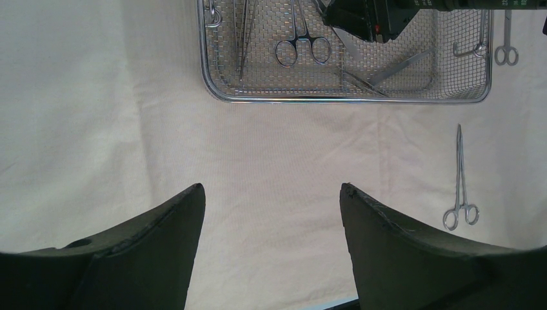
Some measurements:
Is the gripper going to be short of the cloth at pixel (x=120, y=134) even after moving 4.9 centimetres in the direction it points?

Yes.

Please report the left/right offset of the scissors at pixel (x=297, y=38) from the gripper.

Right: 2.8 centimetres.

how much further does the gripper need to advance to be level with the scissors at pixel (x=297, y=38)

Approximately 23.1 centimetres.

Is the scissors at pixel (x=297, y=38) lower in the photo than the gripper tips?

No.

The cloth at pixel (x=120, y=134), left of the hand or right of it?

Left.

